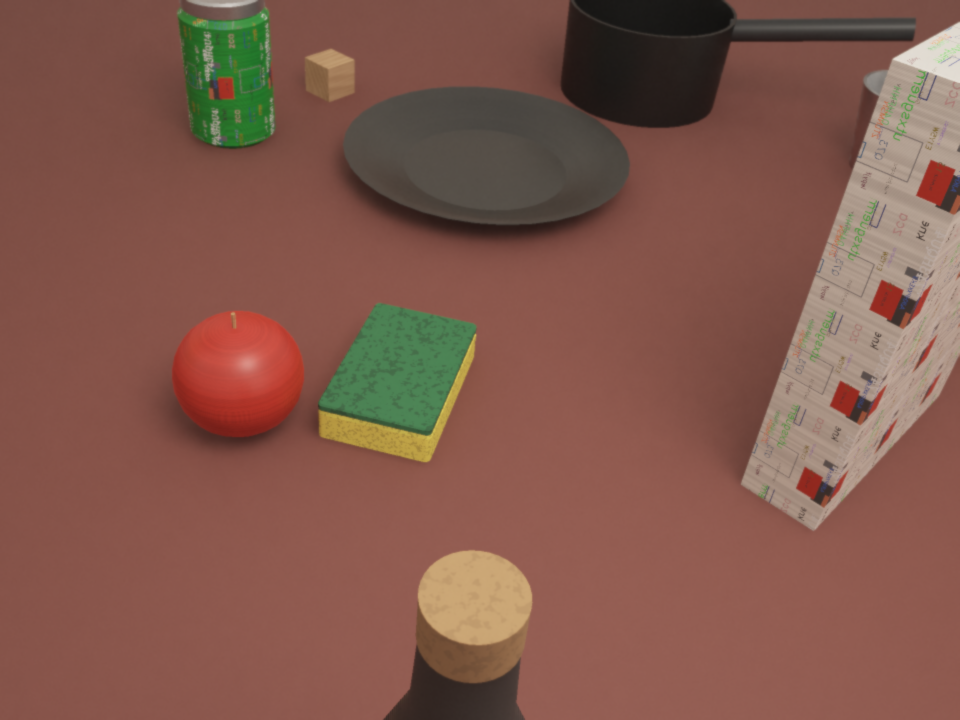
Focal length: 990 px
Question: In three-dimensional space, how far apart are the pot near (676,65) and the sponge near (398,382)?
Answer: 50.9 centimetres.

Question: How far is the plate near (486,155) away from the cube near (330,75)?
Answer: 18.5 centimetres.

Question: Tell me how far into the scene the plate near (486,155) sits, measured from the camera.
Answer: 92.1 centimetres.

Question: Is the cube near (330,75) at a shallower depth than point (721,327)? Yes or no?
Answer: No.

Question: Estimate the camera's range to the pot near (676,65).
Answer: 96.0 centimetres.

Question: How far does point (721,327) sit from point (409,378)?
Answer: 25.9 centimetres.

